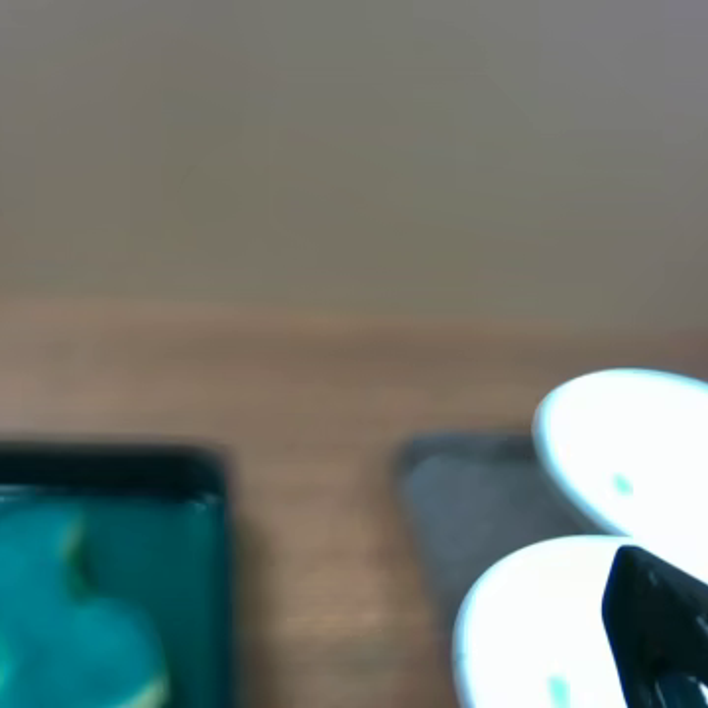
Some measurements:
Of the left or right border of the picture, which does the green sponge @ <71, 651> sit away from?
[a] left
[b] right
b
Suppose a fan blew on the small black tray @ <162, 472> from the side that faces away from the centre of the picture. Which way would it get pushed, left or right?
[a] right
[b] left
a
To blur out the part of the small black tray @ <162, 472> for privacy, which half of the image can stay sharp, left or right?
[a] left
[b] right
b
